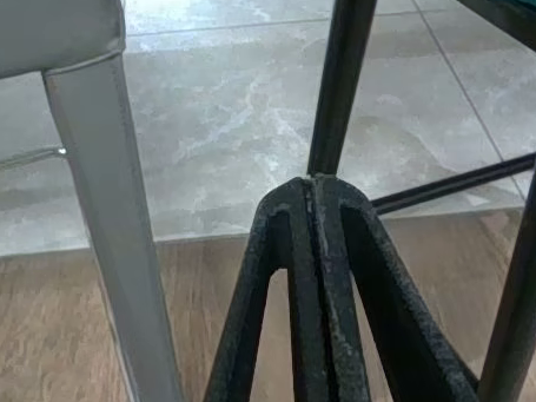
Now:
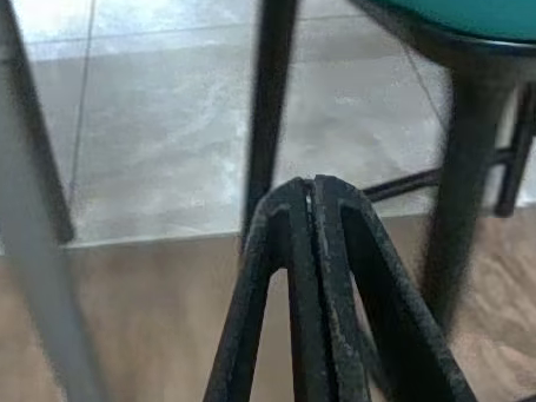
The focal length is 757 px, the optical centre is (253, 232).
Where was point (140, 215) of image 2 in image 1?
[184, 212]
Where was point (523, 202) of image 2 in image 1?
out of view
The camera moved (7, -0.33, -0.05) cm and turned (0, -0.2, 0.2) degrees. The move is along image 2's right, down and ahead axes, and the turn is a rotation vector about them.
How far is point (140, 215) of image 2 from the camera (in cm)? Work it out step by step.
Same point in image 1: (184, 212)
Lens distortion: small
With the camera's turn undone = (184, 212) rotated by (0, 0.2, -0.2) degrees = (187, 212)
Parallax in x = 187 - 140 = 47 px
Pixels from centre = 187 - 253 = -66 px
Depth = (focal length * move right - pixels from centre * move ahead) / parallax = (757 * 7 - (-66) * (-0.05)) / 47 = (5299 - 3.3) / 47 = 5295.7 / 47 = 112.7 cm
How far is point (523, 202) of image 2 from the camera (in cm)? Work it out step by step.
Same point in image 1: out of view, so can't triangulate
Depth by eye: about 109.9 cm
